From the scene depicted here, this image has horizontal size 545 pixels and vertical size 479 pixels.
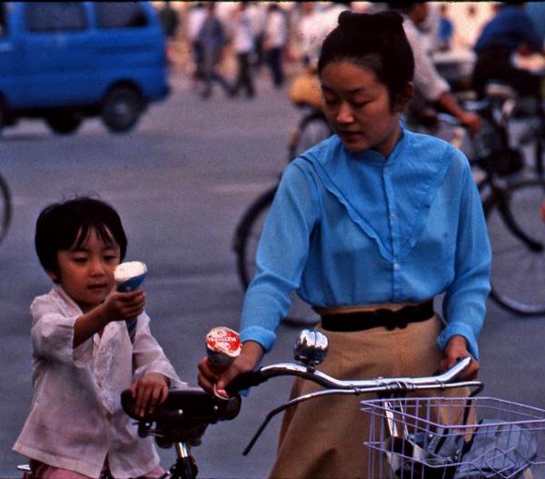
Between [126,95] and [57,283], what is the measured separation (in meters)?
17.2

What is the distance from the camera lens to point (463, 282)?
10.1 ft

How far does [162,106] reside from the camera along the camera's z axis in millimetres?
27359

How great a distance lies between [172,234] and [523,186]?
3.69 meters

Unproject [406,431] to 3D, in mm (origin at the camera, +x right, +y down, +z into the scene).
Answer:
(240, 343, 2486)

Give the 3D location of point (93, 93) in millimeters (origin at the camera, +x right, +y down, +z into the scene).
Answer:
(-2551, -2079, 19766)

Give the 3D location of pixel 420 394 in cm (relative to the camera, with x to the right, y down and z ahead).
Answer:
(30, 32, 285)

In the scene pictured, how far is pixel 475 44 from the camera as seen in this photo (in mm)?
14516

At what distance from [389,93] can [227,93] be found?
27496 millimetres

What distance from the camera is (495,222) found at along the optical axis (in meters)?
7.67

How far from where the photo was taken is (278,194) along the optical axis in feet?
9.89

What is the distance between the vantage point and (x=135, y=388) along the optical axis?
2.94 m

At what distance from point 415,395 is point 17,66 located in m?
16.7

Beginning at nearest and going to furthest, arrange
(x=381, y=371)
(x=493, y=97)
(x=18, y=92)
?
1. (x=381, y=371)
2. (x=493, y=97)
3. (x=18, y=92)

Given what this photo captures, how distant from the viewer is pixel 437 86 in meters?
8.03

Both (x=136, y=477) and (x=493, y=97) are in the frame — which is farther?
(x=493, y=97)

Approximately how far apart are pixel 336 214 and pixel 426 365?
1.28ft

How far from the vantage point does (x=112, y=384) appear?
10.8ft

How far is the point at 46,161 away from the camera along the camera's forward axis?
16.6 metres

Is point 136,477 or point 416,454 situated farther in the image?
point 136,477

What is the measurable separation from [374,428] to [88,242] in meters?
0.91

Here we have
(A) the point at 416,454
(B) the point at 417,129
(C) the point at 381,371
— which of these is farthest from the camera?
(B) the point at 417,129

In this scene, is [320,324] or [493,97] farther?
[493,97]
